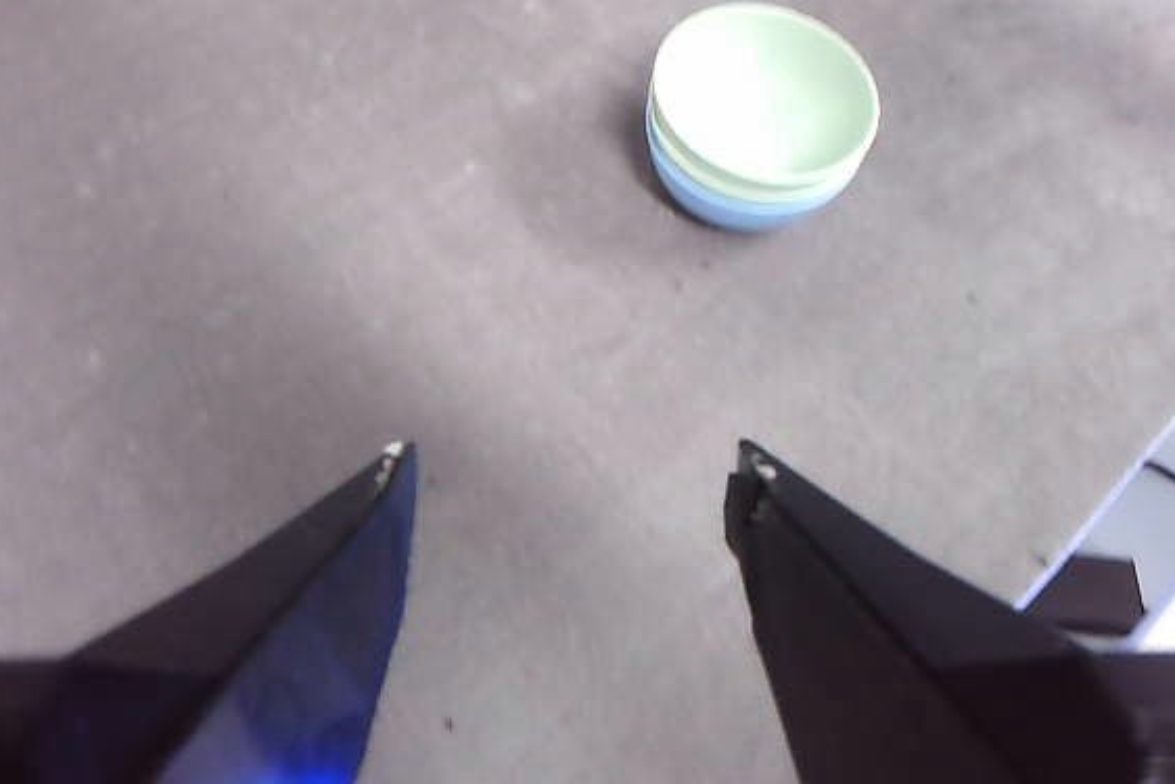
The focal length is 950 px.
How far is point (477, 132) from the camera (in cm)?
65.2
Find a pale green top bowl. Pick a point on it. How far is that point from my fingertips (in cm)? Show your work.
Where the fingertips would meet: at (573, 475), depth ≈ 13.3 cm
Pale green top bowl: at (759, 88), depth ≈ 66.5 cm
Forward = object depth - fingertip depth = 66.5 - 13.3 = 53.2 cm
Right of the fingertips ≈ 13.0 cm
Down from the fingertips ≈ -16.3 cm
Total distance = √(forward² + right² + down²) = √(53.2² + 13.0² + (-16.3)²) = 57.1 cm
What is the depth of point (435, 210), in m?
0.617
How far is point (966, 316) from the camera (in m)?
0.592
